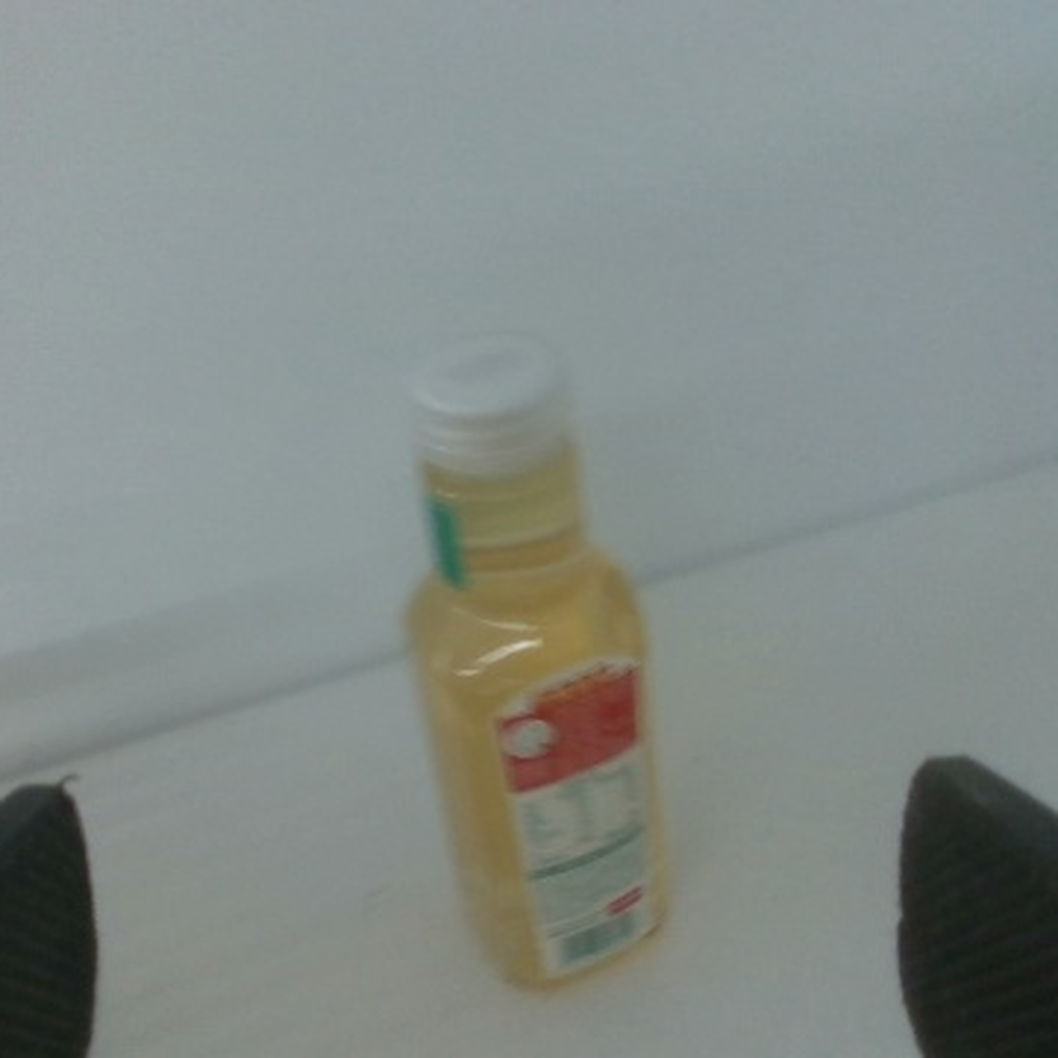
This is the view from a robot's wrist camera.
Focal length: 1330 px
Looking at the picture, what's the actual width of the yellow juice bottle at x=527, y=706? 61 mm
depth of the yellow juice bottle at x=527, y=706 335 mm
